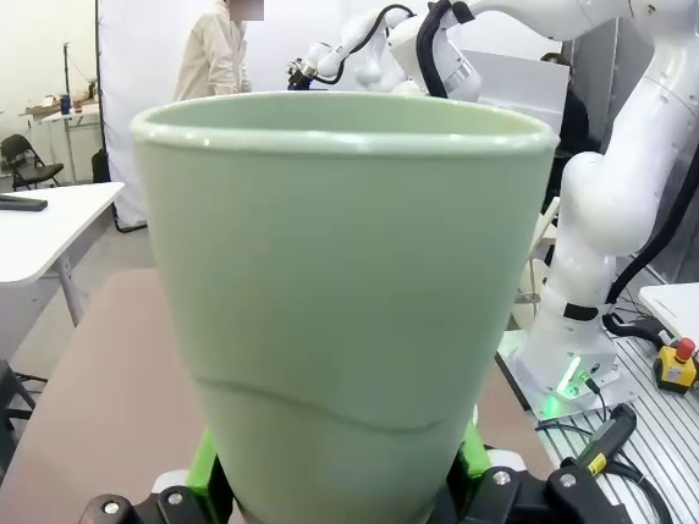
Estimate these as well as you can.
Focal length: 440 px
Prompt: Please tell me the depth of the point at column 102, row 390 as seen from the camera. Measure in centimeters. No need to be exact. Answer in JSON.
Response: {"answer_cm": 47}

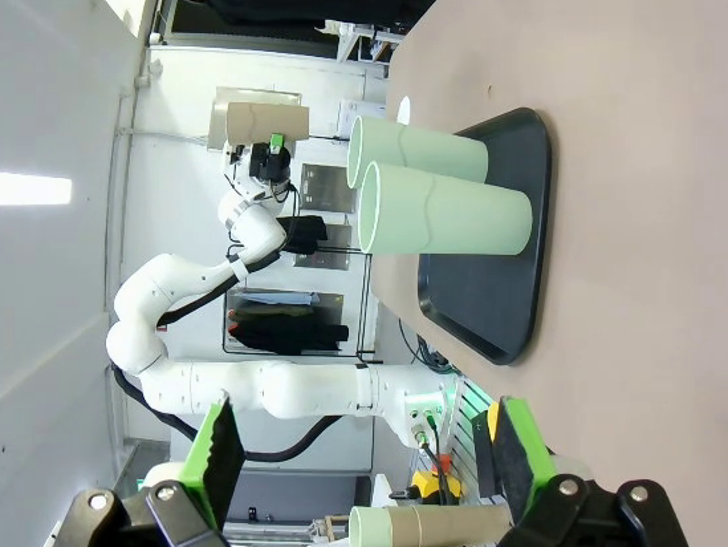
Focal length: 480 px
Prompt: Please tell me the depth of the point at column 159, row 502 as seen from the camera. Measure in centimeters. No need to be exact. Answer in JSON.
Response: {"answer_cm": 10}

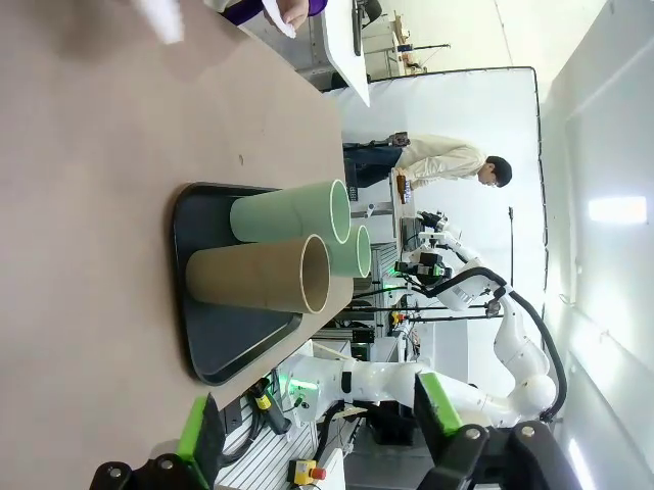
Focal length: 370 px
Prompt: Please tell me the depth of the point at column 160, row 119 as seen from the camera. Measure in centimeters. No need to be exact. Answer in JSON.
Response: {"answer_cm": 38}

